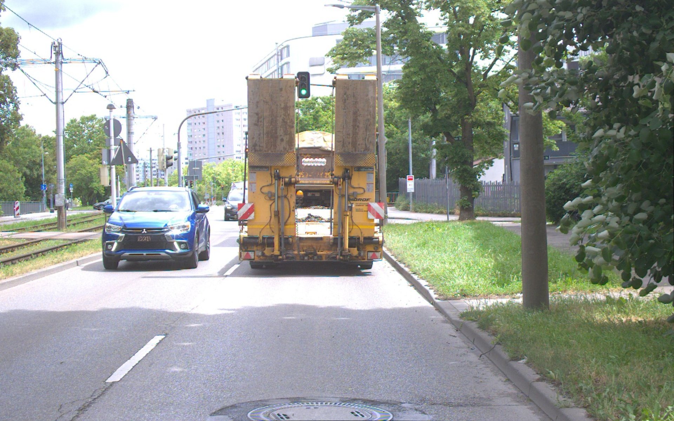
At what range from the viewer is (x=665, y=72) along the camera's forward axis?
9638 mm

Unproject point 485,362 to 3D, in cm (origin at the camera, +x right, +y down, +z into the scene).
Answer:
(132, 136, 1053)

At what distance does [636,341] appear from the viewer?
31.6 feet

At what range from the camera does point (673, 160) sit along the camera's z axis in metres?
9.37

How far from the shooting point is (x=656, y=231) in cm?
955

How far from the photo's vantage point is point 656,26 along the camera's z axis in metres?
9.40

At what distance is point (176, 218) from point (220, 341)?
11.1 meters

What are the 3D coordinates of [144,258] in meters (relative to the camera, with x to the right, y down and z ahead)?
(-3.69, 1.01, 23.37)

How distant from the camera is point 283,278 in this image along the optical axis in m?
20.7

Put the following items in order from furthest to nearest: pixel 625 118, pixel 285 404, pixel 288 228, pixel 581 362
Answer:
1. pixel 288 228
2. pixel 625 118
3. pixel 581 362
4. pixel 285 404

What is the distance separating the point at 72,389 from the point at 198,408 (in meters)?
1.34

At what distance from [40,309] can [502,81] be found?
30.8 m

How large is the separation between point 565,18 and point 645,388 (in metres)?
3.48

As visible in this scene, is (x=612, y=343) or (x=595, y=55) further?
(x=595, y=55)

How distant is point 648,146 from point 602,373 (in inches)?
76.4

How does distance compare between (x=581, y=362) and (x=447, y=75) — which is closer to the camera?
(x=581, y=362)

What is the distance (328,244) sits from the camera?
2080 cm

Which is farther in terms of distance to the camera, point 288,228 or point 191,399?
point 288,228

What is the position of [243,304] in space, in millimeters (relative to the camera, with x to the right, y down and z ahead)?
(-1210, 1301, 15971)

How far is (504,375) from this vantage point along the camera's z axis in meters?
9.89

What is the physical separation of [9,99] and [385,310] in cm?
5608

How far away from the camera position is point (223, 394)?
8867mm

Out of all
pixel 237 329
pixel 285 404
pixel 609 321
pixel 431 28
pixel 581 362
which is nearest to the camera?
pixel 285 404
